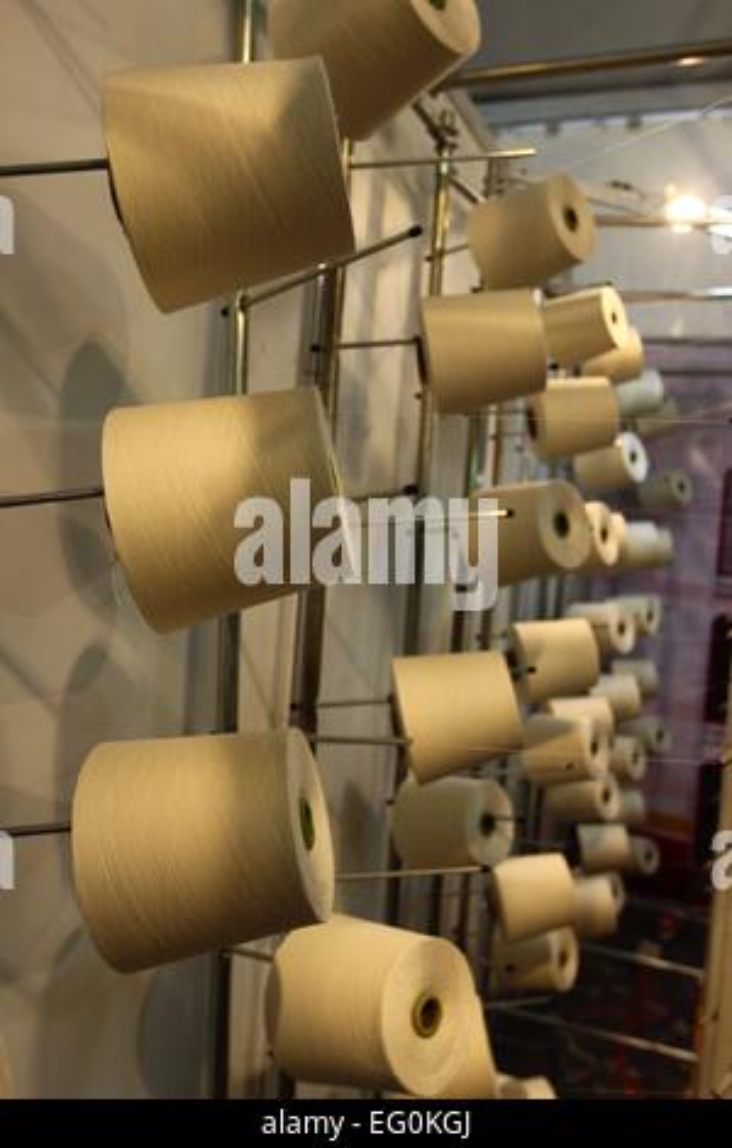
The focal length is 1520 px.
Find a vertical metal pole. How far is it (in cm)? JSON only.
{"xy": [423, 435], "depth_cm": 180.1}
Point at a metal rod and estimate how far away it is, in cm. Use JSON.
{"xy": [608, 1036], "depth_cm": 221.2}
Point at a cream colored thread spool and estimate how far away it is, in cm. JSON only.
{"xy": [198, 843], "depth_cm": 116.7}
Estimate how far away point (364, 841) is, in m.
1.816
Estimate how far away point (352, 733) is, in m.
1.794
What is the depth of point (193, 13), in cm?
143.3
